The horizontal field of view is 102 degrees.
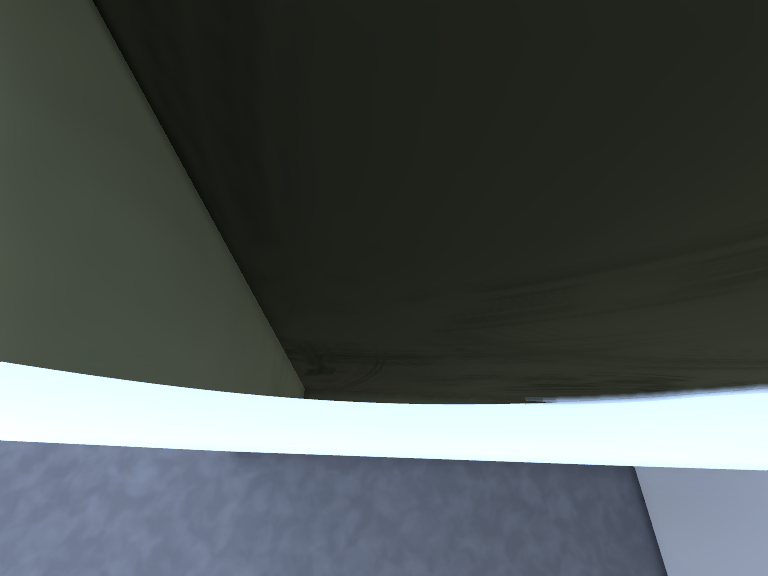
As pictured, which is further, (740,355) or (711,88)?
(740,355)

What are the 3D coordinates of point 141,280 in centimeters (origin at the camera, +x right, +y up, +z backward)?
(-13.4, 0.4, -17.3)

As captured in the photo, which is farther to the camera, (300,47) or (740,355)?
(740,355)

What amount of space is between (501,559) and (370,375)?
54.9 cm

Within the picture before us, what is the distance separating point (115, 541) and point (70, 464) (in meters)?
0.212

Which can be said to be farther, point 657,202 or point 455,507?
point 455,507

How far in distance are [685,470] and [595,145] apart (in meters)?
0.961

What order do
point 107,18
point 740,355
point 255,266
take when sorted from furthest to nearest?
1. point 740,355
2. point 255,266
3. point 107,18

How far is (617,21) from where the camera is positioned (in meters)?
0.130

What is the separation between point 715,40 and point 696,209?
0.423 ft

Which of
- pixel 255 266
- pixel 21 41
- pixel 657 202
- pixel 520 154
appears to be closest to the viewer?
pixel 21 41

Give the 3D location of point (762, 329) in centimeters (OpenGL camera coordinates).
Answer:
(49.2, -5.4, -40.5)

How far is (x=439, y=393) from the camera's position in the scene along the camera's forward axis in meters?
0.865

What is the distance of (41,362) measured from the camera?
4.75 inches

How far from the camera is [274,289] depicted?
0.350 m

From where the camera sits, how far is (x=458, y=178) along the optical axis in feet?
0.671

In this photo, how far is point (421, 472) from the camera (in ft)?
2.659

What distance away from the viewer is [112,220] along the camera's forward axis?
0.149 m

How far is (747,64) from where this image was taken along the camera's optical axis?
5.59 inches

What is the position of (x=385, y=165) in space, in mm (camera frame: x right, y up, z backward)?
(1, 77, -197)

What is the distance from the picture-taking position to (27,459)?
2.390ft

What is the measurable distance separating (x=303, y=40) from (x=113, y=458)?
100.8 centimetres

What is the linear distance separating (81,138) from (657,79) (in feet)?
0.850
